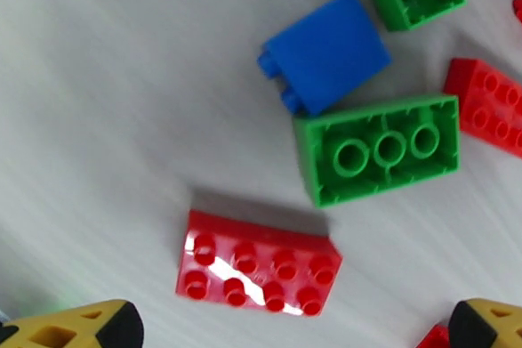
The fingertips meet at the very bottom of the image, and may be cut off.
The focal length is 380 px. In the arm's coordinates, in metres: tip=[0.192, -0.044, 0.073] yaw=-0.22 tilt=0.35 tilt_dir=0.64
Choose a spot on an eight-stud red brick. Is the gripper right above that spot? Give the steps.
Eight-stud red brick: at (260, 262)
Spot straight below the gripper: (255, 248)
Offset right in the image ~ 0.002 m
Offset up in the image ~ -0.006 m
Image right, in the arm's axes = (cos(yaw), sin(yaw)) = (cos(-0.22), sin(-0.22)) = (0.976, -0.218)
Image up, in the arm's axes = (-sin(yaw), cos(yaw)) = (0.218, 0.976)
Move = offset right * image right + offset up * image up = 0.002 * (0.976, -0.218) + (-0.006) * (0.218, 0.976) = (0.001, -0.006) m
Target = tip + move = (0.192, -0.044) + (0.001, -0.006) = (0.193, -0.050) m
Distance to move = sqrt(0.001**2 + (-0.006)**2) = 0.006 m
Lined up (within 0.02 m)? 0.006 < 0.02, so yes
